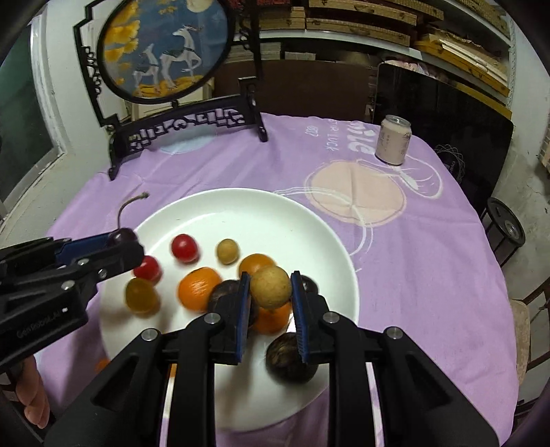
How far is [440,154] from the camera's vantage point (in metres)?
0.820

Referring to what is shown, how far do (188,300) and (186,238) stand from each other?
7.2 cm

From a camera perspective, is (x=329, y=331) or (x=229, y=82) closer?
(x=329, y=331)

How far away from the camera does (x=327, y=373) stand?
0.402 ft

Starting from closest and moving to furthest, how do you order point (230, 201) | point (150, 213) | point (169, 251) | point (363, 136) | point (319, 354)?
point (319, 354)
point (169, 251)
point (230, 201)
point (150, 213)
point (363, 136)

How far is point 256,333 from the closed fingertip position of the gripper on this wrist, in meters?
0.074

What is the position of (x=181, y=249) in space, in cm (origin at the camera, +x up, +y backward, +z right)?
(-2.5, -20.4, -9.4)

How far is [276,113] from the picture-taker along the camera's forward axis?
101.3 centimetres

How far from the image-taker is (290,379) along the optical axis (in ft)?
0.405

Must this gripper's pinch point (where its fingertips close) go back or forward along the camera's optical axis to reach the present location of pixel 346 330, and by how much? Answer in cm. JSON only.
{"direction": "back", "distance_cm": 6.0}

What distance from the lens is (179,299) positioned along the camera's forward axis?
16.7 cm

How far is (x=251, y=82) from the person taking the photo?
1.284 ft

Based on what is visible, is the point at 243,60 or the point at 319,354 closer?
the point at 319,354

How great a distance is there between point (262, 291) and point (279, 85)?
3.607ft

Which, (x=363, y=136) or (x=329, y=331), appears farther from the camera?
(x=363, y=136)

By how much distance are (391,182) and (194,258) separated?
32.3cm

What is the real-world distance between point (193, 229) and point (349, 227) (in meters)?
0.194

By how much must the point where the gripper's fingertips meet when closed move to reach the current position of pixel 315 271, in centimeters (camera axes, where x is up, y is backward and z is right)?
(-1.0, -7.5, 4.2)

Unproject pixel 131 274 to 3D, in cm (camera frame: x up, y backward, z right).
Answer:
(-5.7, -19.9, -16.3)

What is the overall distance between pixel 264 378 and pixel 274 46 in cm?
124.7

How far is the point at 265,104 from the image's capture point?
995mm

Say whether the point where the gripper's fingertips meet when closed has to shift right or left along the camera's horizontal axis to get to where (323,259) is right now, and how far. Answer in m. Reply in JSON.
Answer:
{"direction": "right", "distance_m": 0.050}

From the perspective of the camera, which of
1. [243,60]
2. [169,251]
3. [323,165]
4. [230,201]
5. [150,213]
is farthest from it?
[243,60]

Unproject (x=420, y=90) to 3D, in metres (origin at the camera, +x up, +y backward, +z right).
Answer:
(0.635, -0.661, 0.702)

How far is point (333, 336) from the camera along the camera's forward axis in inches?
2.76

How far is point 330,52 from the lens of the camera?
790mm

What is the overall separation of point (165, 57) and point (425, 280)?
22.87 inches
